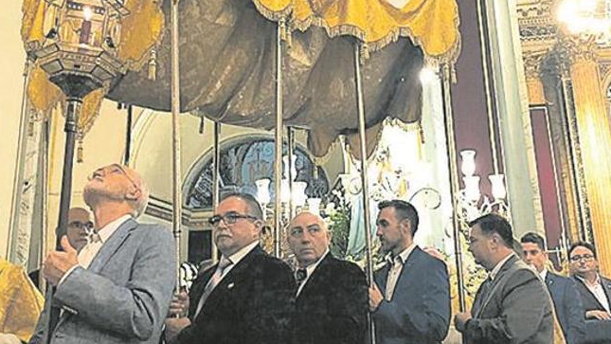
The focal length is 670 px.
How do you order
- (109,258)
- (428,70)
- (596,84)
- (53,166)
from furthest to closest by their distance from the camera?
(596,84) > (53,166) > (428,70) > (109,258)

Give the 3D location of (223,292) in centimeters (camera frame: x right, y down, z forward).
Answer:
(-27, 40, 227)

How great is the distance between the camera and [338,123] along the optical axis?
4240 millimetres

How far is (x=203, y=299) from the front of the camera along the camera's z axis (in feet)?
7.75

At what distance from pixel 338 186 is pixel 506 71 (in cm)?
207

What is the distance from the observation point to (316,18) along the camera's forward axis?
3.23m

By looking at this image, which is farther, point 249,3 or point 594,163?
point 594,163

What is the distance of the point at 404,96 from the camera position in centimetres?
406

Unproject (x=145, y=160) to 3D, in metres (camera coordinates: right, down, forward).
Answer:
(-1.87, -0.13, 7.95)

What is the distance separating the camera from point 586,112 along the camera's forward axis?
14.0 metres

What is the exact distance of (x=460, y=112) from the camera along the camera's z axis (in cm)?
656

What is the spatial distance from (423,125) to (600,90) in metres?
9.31

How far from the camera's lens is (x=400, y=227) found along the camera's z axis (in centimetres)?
289

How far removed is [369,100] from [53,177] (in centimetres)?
376

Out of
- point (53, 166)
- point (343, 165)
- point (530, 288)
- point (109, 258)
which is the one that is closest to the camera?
point (109, 258)

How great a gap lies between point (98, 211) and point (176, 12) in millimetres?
990

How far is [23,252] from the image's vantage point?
6279mm

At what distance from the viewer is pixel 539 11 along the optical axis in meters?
14.4

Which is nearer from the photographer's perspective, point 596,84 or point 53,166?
point 53,166

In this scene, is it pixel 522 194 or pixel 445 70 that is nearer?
pixel 445 70

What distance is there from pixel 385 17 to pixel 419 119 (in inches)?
38.0

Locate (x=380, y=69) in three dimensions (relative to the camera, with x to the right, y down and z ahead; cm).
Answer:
(44, -60, 393)

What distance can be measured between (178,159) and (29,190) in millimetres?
4374
